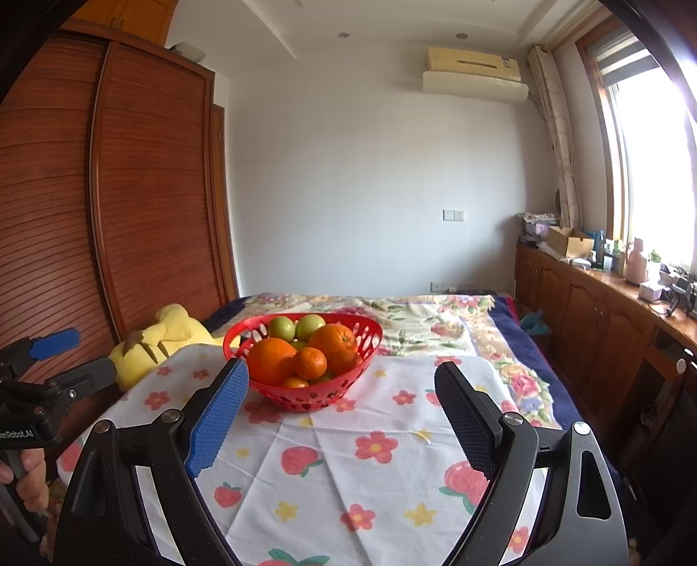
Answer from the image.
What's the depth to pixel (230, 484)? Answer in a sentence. Relative to the camera, pixel (230, 484) sits at a depth of 23.5 cm.
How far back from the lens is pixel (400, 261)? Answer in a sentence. The camera sees pixel (400, 261) at a depth of 215.2 cm.
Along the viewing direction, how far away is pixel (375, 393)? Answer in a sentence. The range from the camera to pixel (375, 393) is 40.1 cm.
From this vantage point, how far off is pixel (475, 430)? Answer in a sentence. Looking through the camera, pixel (475, 430) is about 7.4 cm away.
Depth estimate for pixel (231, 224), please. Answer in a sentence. Pixel (231, 224) sits 233.3 cm from the camera.
